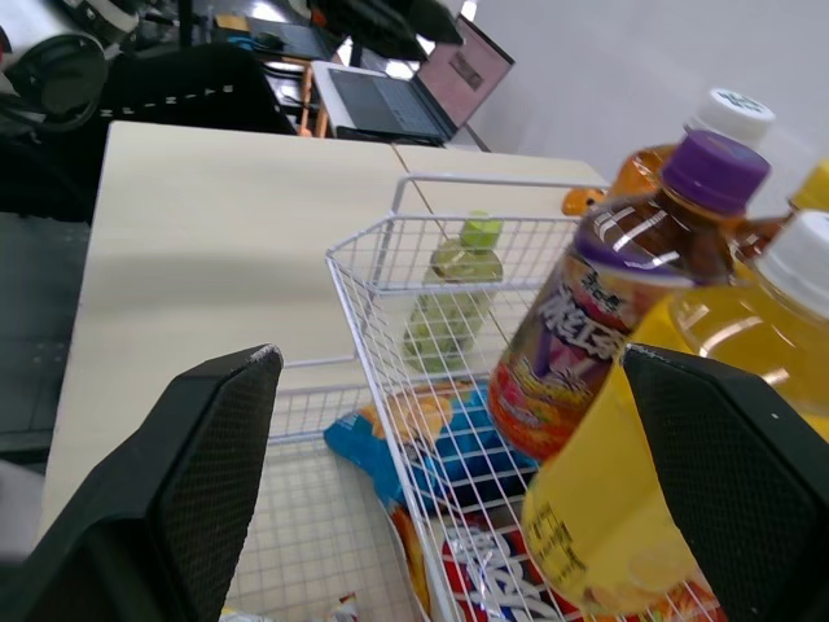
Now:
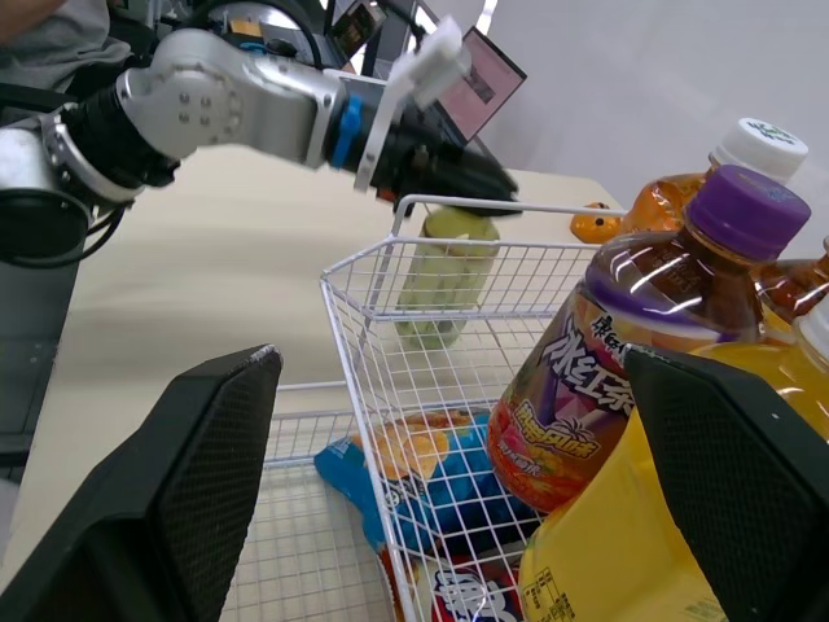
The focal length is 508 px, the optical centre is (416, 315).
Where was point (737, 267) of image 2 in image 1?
[707, 221]
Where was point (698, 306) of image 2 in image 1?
[676, 260]
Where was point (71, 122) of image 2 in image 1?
moved
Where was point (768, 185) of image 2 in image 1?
[733, 147]
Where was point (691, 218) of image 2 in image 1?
[666, 180]
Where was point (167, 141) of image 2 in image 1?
moved
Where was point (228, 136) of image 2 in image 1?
moved
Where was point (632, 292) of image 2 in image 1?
[616, 249]
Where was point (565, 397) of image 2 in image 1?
[558, 349]
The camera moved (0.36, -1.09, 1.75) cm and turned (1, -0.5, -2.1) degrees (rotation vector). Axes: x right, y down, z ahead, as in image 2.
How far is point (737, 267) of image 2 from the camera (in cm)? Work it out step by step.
Match in image 1: (707, 221)
Lens distortion: small
Without the rotation = (707, 221) rotated by (-1, 0.5, 2.1) degrees = (715, 241)
Shift in y = 241 - 267 = -26 px
Pixels from centre = 241 - 315 = -74 px
Depth = (focal length × move down - pixels from centre × move ahead) / shift = (508 × (-1.09) - (-74) × 1.75) / (-26) = (-553.72 - (-129.5)) / (-26) = -424.22 / (-26) = 16.3 cm
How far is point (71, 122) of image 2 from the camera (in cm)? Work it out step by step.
Match in image 1: it moved, so can't triangulate
Depth ≈ 31.8 cm
